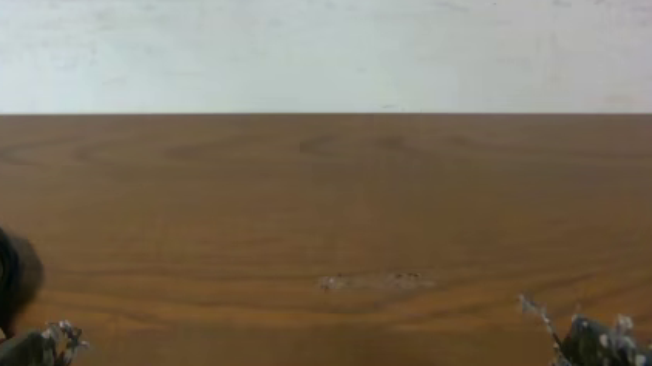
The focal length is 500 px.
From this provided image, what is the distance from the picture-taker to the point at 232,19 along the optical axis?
561mm

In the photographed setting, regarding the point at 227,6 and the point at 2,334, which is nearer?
the point at 2,334

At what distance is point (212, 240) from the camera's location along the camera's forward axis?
39.7 centimetres

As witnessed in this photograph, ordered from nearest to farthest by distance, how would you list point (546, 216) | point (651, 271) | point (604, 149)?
point (651, 271) < point (546, 216) < point (604, 149)

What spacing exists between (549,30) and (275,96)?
321 millimetres

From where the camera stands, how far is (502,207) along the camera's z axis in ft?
1.477

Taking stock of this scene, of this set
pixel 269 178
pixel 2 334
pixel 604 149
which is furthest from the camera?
pixel 604 149

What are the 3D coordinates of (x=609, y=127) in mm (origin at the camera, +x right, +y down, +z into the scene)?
(330, -65, 606)

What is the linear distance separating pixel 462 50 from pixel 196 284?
412mm

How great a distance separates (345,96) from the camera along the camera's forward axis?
612 mm

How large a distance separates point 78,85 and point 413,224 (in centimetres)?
43.7

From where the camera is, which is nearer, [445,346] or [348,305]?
[445,346]

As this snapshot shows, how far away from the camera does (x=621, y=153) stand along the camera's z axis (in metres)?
0.546

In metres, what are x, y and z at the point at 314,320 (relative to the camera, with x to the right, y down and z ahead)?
(-0.008, 0.090, 0.327)

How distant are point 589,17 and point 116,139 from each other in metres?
0.546

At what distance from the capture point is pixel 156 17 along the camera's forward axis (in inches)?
21.88

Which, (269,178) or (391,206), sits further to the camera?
(269,178)

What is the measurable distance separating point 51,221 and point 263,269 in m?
0.195

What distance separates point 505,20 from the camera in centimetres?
57.6

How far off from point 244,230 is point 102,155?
21.2 centimetres

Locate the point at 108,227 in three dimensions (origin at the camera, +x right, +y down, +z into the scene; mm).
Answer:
(-181, 37, 405)

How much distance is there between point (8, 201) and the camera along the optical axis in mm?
435

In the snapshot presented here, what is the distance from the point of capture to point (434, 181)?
485 millimetres
